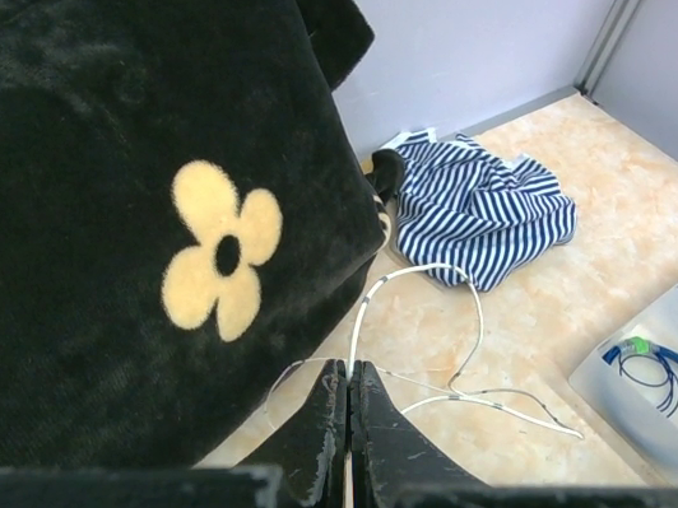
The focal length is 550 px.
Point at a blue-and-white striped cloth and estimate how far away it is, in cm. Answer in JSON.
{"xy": [486, 211], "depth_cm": 61.3}
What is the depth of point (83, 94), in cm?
29.2
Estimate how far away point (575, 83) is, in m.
0.924
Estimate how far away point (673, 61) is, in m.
0.818
